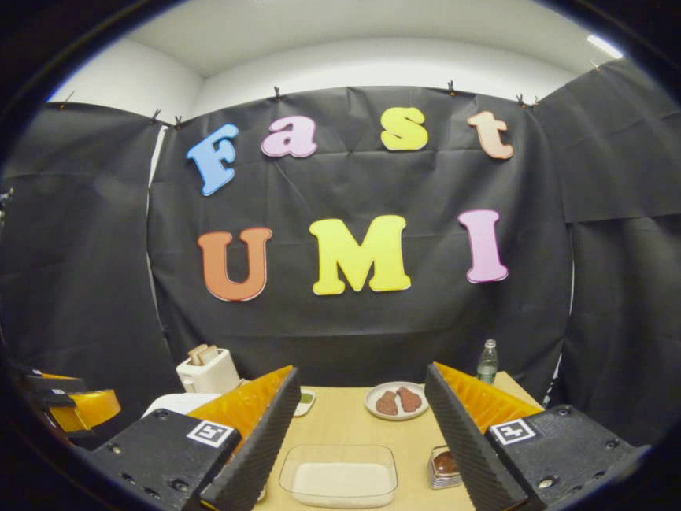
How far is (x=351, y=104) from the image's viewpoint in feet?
3.124

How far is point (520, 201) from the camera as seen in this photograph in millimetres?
841

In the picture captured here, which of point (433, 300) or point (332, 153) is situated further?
point (332, 153)

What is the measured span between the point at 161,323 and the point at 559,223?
70.37 inches

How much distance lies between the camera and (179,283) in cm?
85.9

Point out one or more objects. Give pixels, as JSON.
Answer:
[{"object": "rice tray", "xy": [338, 475]}]

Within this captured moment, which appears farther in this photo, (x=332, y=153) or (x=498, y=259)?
(x=332, y=153)

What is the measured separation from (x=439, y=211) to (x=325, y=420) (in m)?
0.901

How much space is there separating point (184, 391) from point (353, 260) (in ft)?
3.097

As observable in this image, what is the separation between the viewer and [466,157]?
2.969 ft

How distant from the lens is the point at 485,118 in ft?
2.983

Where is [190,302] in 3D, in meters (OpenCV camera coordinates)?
(-0.605, 0.201, 0.865)

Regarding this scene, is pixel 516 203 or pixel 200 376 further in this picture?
pixel 516 203

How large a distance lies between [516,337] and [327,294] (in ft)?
2.621

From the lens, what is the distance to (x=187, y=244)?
88.7 cm

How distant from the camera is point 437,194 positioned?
0.911 metres

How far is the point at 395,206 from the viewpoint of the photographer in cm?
92.4

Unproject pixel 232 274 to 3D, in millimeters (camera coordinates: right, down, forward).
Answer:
(-416, 76, 908)
